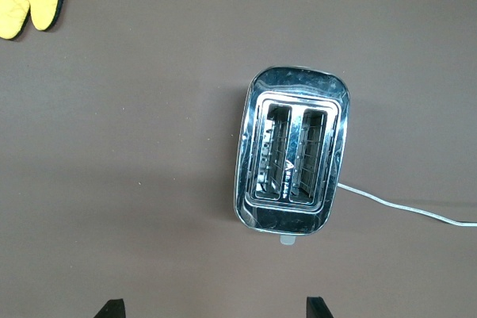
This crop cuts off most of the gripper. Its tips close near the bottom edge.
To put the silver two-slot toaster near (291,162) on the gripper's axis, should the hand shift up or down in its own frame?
up
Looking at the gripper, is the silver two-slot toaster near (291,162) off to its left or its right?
right
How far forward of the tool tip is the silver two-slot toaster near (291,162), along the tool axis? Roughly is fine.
around 300 millimeters
